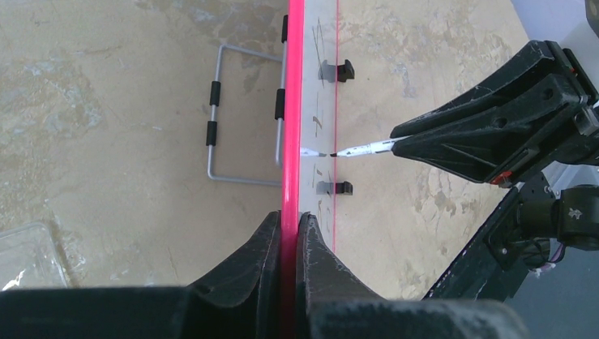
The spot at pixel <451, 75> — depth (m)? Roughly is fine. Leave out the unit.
0.56

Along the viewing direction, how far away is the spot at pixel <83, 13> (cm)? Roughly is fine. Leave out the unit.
34

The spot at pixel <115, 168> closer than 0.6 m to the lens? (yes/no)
yes

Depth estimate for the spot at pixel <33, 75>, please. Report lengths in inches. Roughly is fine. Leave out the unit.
13

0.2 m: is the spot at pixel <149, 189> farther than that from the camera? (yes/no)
yes

